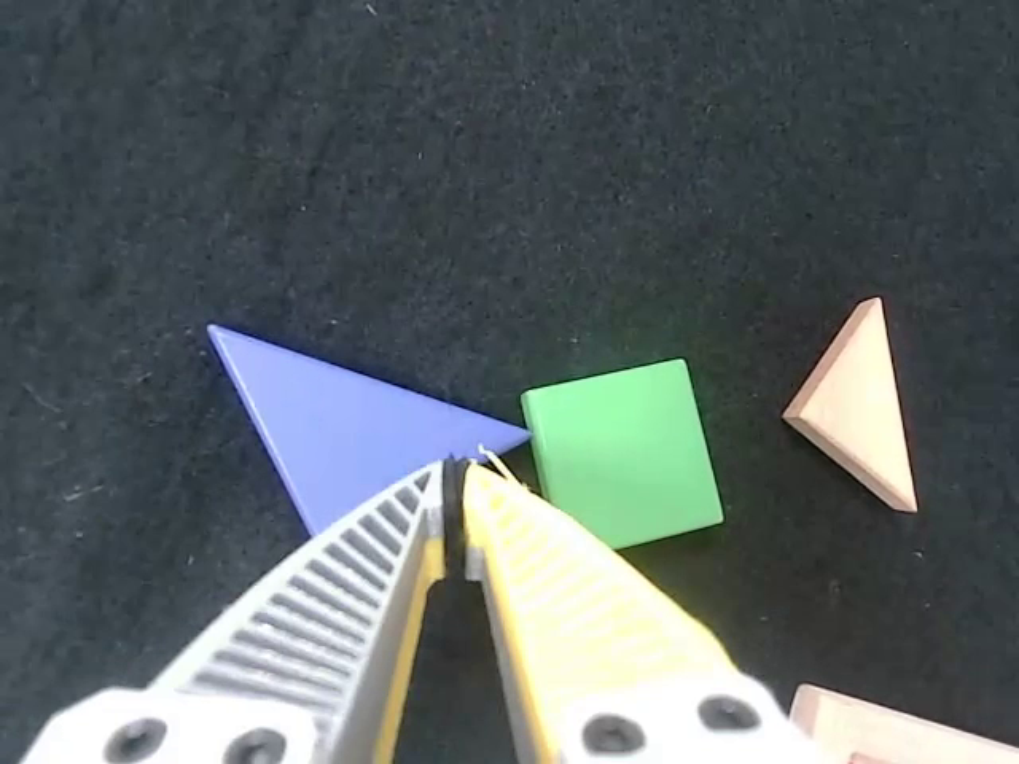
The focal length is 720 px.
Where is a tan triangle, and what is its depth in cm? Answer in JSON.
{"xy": [860, 411], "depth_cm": 15.9}
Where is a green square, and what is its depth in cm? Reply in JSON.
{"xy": [621, 451], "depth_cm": 14.7}
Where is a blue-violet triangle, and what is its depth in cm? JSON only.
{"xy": [328, 417], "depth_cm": 14.0}
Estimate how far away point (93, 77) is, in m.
0.147
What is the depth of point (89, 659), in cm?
13.4
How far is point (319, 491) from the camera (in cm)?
13.8
